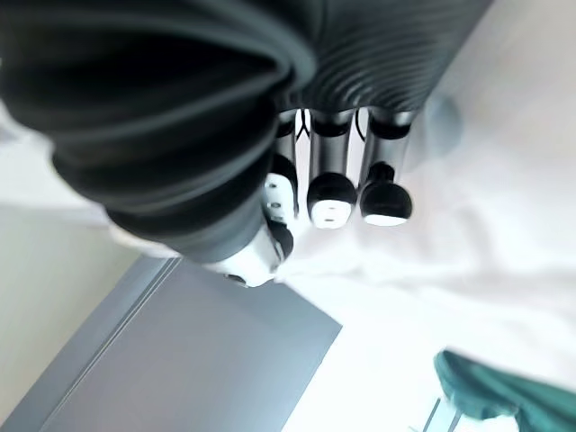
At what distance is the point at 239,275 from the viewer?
0.109 metres

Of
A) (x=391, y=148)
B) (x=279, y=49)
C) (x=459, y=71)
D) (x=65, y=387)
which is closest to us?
(x=279, y=49)

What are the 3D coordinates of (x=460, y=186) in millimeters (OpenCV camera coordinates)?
(131, -29, 198)

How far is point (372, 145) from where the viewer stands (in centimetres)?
10.9

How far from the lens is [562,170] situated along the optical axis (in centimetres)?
15.7

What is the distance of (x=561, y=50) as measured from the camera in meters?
0.118

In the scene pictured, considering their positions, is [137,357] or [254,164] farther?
[137,357]

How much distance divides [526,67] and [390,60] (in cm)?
11.7

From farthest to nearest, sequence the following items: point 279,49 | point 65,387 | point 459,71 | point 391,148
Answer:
point 65,387, point 459,71, point 391,148, point 279,49

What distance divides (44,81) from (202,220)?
39 millimetres

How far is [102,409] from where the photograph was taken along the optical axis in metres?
1.044

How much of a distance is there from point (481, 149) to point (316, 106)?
0.148m

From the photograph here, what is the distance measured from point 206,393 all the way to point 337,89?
1298 mm

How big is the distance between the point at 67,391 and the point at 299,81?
4.740ft

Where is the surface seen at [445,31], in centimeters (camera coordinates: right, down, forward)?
(3.7, -4.5, 6.1)

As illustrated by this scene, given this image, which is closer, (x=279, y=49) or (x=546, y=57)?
(x=279, y=49)

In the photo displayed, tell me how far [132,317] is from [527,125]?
1.364 metres

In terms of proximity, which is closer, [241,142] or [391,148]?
[241,142]

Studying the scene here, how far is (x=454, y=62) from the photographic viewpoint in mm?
143

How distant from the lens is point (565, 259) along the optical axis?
0.191 meters

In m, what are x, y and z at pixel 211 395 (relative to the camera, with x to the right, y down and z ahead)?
(-0.280, 0.689, 1.108)

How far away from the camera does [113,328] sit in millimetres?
1133

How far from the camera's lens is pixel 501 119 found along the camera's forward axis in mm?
153
